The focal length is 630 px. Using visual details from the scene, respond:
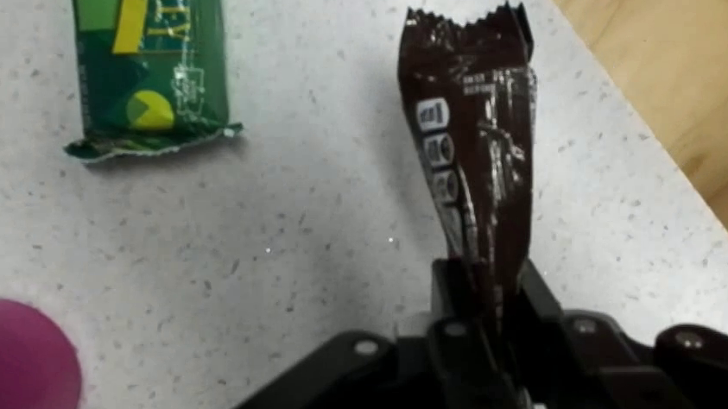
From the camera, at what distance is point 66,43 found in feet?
0.687

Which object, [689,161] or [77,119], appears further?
[689,161]

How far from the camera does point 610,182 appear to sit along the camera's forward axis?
20.7 centimetres

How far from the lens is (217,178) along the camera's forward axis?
0.211m

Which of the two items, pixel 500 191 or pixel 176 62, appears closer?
pixel 500 191

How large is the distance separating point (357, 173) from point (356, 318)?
4.9 cm

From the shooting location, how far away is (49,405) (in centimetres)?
19.8

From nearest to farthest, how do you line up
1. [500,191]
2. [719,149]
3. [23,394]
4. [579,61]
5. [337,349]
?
[337,349] < [500,191] < [23,394] < [579,61] < [719,149]

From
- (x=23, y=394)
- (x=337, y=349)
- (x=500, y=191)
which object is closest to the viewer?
(x=337, y=349)

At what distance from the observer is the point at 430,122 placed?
147 mm

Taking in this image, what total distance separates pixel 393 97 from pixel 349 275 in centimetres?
6.1

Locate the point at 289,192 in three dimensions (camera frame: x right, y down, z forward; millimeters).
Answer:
(-25, -4, 211)

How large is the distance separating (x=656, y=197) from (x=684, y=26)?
189mm

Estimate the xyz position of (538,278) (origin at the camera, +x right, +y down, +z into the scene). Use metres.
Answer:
(0.042, 0.018, 0.151)

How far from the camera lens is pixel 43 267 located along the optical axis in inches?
8.50

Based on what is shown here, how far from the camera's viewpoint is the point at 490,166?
0.145 metres

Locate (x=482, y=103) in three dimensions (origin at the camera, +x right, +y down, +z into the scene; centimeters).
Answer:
(2.7, -2.3, 14.6)

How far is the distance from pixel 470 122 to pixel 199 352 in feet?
0.421

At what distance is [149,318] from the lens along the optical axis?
0.709ft

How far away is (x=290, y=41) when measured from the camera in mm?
206

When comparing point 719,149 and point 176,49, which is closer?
point 176,49

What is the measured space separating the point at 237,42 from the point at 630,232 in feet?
0.470

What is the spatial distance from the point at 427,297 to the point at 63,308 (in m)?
0.125
